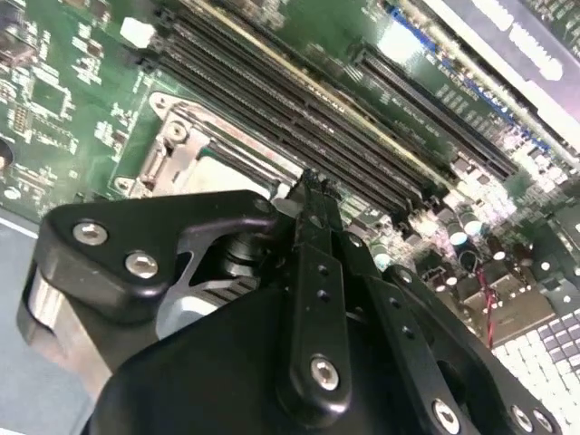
the spot at pixel <191, 82> camera distance:
15.3 centimetres
larger camera distance the spot at pixel <167, 206> or the spot at pixel <469, 113>:
the spot at pixel <469, 113>
the spot at pixel <561, 359>-the spot at pixel <53, 194> closer to camera:
the spot at pixel <561, 359>
the spot at pixel <143, 332> camera range:
6.9 centimetres
